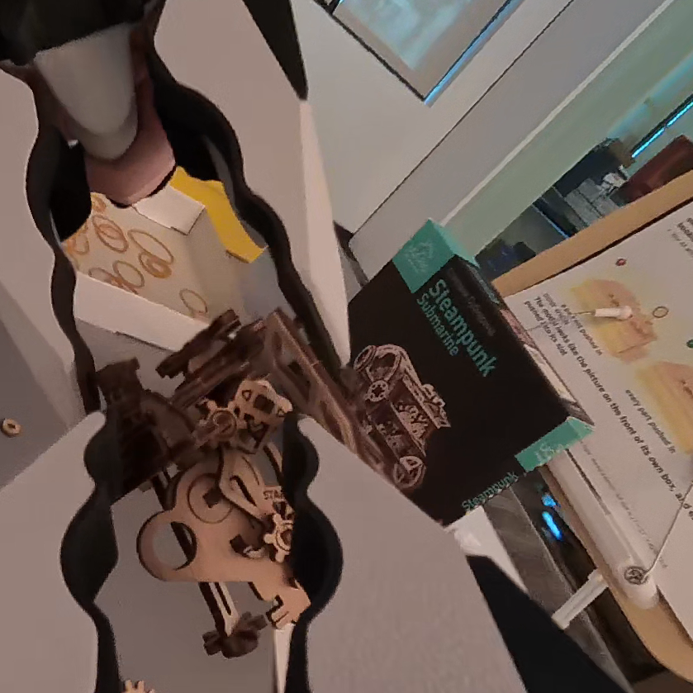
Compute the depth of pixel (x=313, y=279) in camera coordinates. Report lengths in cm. 16.9
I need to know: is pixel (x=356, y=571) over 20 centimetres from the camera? No
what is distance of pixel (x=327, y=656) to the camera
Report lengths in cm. 7.3
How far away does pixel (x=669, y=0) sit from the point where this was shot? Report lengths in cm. 332.9
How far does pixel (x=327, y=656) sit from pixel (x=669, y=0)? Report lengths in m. 3.727
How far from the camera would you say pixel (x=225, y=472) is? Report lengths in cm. 14.0
